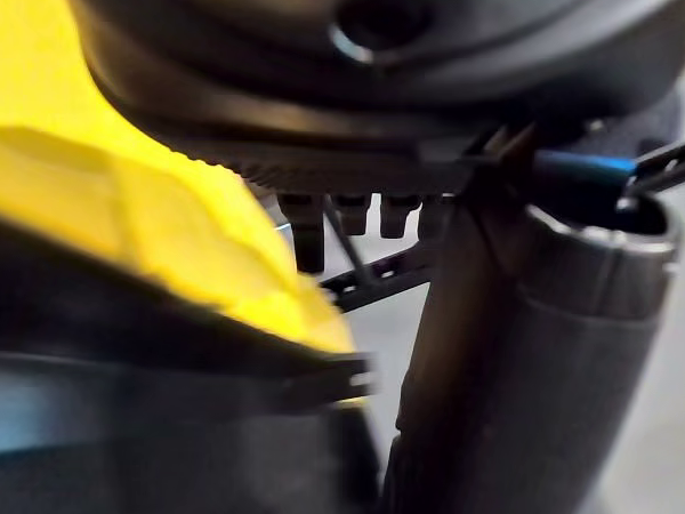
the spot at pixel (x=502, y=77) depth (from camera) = 4.0 centimetres
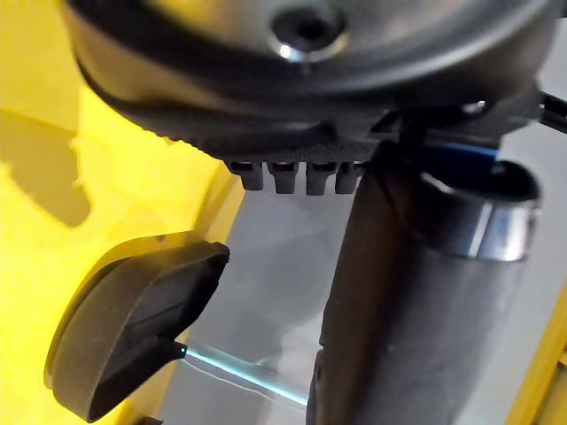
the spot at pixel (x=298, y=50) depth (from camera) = 4.0 centimetres
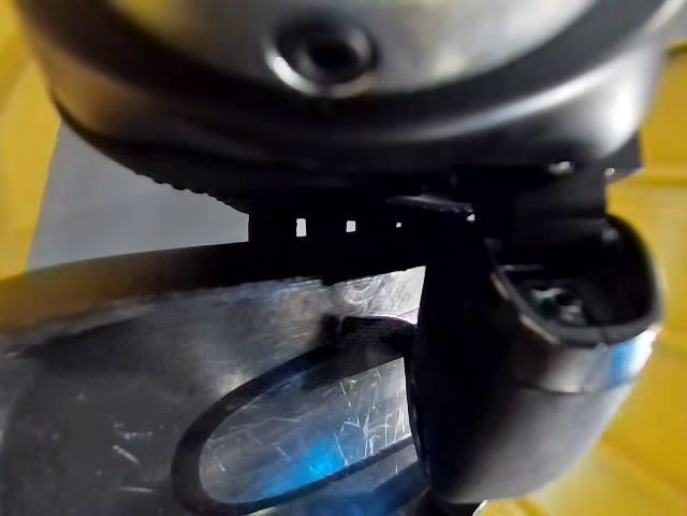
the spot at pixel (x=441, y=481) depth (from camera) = 8.4 centimetres
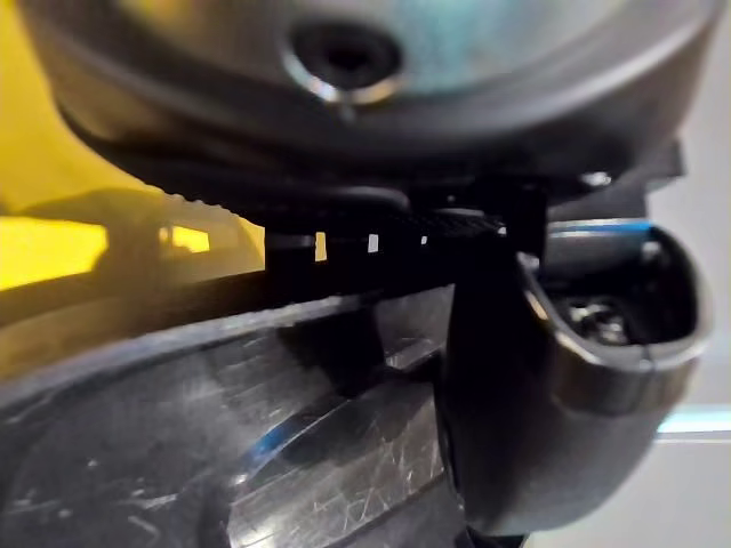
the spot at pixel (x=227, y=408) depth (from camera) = 7.7 centimetres
